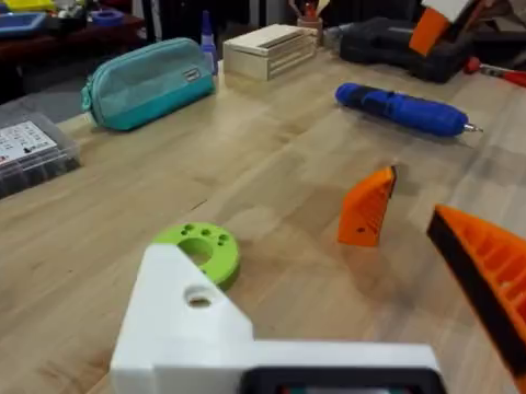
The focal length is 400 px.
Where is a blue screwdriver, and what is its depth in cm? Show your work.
Location: (420, 114)
Edges: (337, 91), (482, 131)
Span in the image = √((482 - 337)² + (131 - 91)²) = 150 px
True span ≈ 23.0 cm
Depth = focal length · true span / span in the image = 400 · 23.0 / 150 = 61.3 cm
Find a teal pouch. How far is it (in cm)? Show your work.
Location: (157, 78)
Edges: (131, 53), (158, 116)
Span in the image = √((158 - 131)² + (116 - 53)²) = 69 px
True span ≈ 10.1 cm
Depth = focal length · true span / span in the image = 400 · 10.1 / 69 = 58.6 cm
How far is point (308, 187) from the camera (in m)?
0.498
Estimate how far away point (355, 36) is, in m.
0.835
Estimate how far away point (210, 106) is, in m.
0.682
